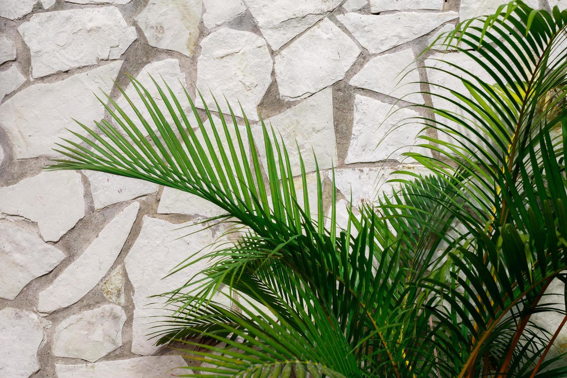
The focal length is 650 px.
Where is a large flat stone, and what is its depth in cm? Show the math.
Pixel: (392, 27)
Edge pixels: (350, 32), (458, 16)
Span in the image = sqrt((458 - 350)^2 + (32 - 16)^2) = 109 px
Physical span ≈ 33.0 cm
Depth = focal length * physical span / span in the image = 650 * 33.0 / 109 = 196.8 cm
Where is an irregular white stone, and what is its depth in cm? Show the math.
Pixel: (155, 271)
Edge pixels: (132, 351), (177, 225)
Span in the image = sqrt((177 - 132)^2 + (351 - 225)^2) = 134 px
Physical span ≈ 40.0 cm
Depth = focal length * physical span / span in the image = 650 * 40.0 / 134 = 194.0 cm
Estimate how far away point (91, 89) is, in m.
2.014
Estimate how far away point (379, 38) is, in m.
1.981
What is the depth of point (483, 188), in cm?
185.4
